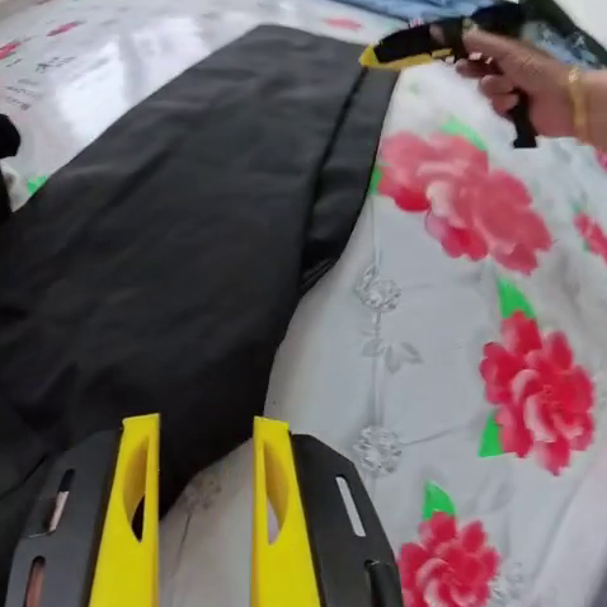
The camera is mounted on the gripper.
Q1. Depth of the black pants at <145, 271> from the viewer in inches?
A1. 10.2

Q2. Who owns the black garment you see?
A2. I can't tell from the photo who owns it.

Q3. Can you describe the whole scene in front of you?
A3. A dark garment that looks like a pair of folded black pants lies on a white sheet printed with red and pink flowers and green leaves. My yellow and black gripper jaws are at the bottom of the view. At the upper right, a hand wearing a gold-coloured bangle holds another yellow and black gripper near the end of the garment.

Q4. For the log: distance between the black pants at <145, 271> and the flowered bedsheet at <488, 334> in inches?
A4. 10.9

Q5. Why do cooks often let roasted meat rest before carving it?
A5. Resting helps the meat hold on to more of its juices when it is cut.

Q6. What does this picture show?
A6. It shows black clothing laid out on a floral sheet, with my gripper in the foreground and a person's hand holding a similar gripper near the top right.

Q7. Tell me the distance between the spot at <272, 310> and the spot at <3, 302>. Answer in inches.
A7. 8.8

